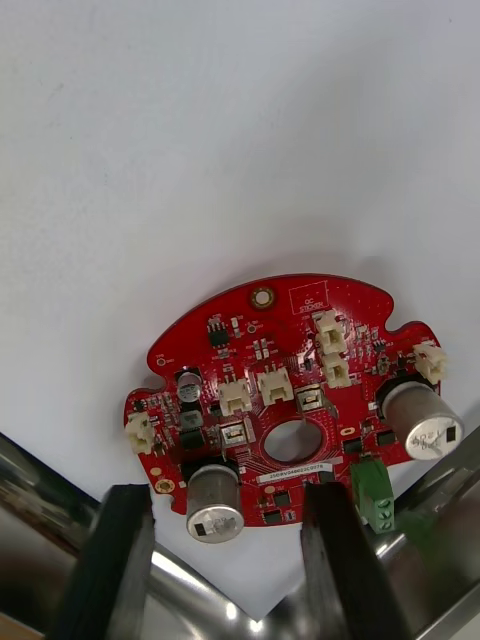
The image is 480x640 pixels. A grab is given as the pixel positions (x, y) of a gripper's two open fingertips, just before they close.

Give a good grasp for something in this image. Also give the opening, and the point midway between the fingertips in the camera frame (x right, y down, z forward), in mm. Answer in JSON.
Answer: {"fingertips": [[150, 480], [266, 499]], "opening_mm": 37, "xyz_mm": [-6, 54, 117]}

